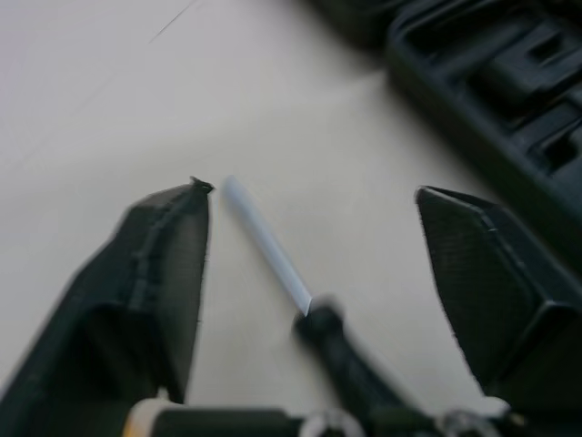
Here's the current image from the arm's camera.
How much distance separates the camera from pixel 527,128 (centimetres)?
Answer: Maybe 15.9 centimetres.
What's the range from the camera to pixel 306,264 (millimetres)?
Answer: The depth is 152 millimetres.
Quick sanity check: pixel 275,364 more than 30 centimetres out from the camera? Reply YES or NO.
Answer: NO
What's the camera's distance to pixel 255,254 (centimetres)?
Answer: It's about 15.8 centimetres away.
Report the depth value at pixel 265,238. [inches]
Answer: It's roughly 6.4 inches from the lens.
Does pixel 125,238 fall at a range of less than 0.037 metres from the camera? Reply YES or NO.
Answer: NO
